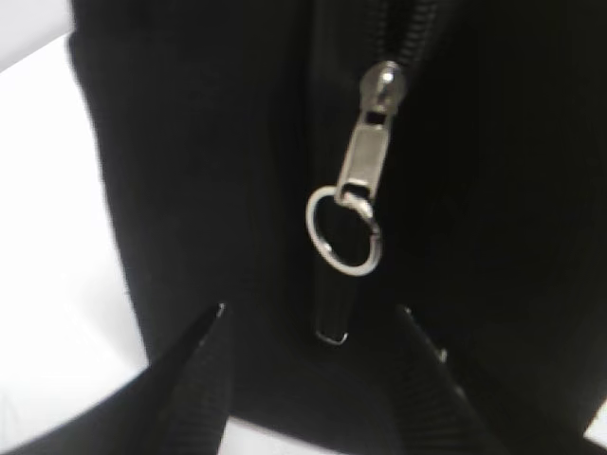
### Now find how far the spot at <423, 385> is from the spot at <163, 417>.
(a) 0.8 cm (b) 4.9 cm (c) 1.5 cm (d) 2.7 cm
(b)

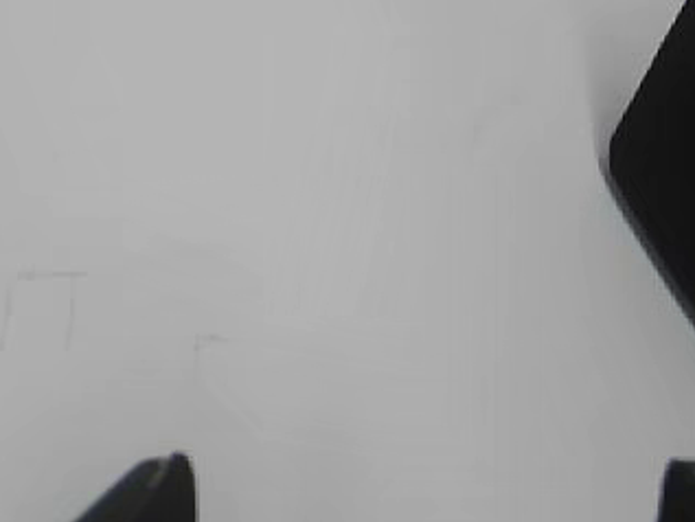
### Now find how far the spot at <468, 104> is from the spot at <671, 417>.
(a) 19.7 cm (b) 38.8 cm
(a)

